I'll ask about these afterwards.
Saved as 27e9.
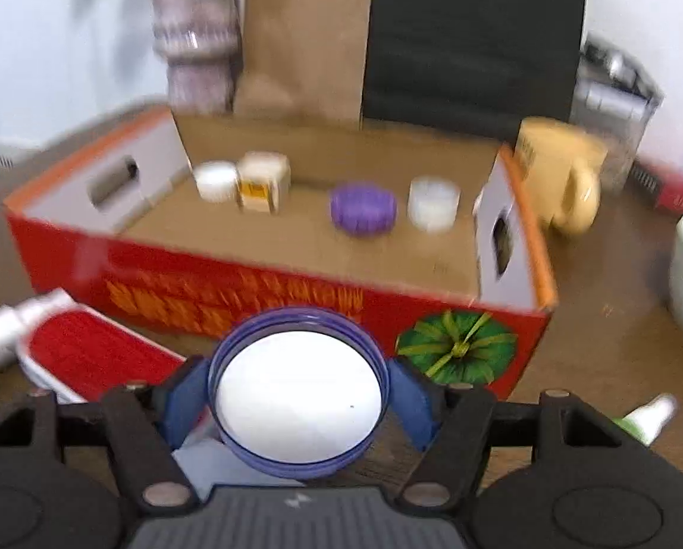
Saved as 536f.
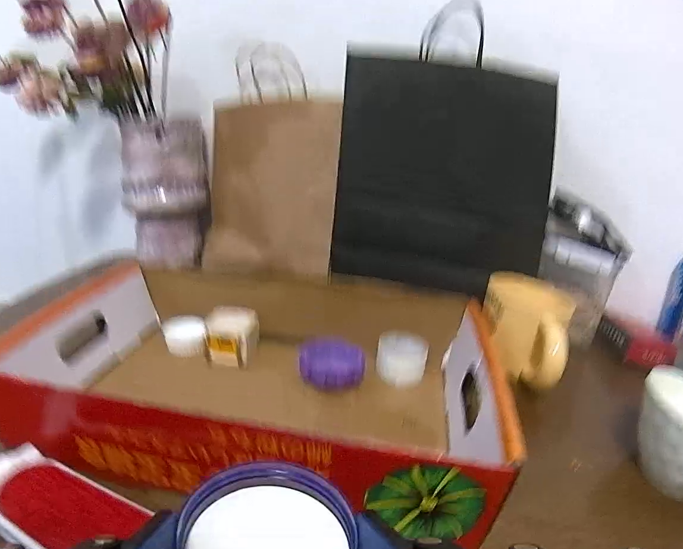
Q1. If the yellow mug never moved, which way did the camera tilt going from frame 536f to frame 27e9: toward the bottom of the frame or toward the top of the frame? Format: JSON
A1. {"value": "toward the bottom of the frame"}

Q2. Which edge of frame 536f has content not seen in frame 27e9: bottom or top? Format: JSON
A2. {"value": "top"}

